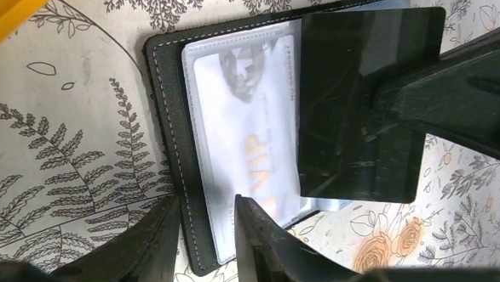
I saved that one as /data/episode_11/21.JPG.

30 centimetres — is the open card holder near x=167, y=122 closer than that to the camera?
yes
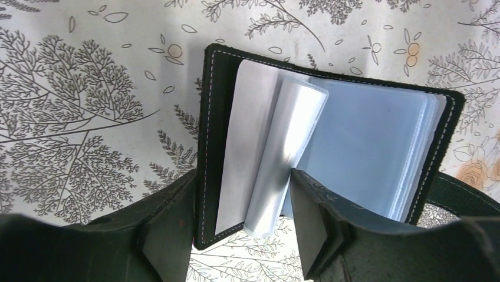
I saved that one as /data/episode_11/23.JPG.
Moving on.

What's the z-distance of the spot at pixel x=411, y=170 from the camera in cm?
13.3 centimetres
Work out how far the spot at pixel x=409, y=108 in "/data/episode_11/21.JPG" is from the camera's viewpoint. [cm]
15.7 centimetres
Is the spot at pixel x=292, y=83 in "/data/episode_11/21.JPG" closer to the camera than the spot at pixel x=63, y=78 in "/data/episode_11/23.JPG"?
no
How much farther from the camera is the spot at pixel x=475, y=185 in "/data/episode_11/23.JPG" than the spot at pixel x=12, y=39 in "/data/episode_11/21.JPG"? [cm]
13.1 centimetres
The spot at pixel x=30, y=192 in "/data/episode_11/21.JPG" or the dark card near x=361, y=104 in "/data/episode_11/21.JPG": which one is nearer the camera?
the spot at pixel x=30, y=192 in "/data/episode_11/21.JPG"
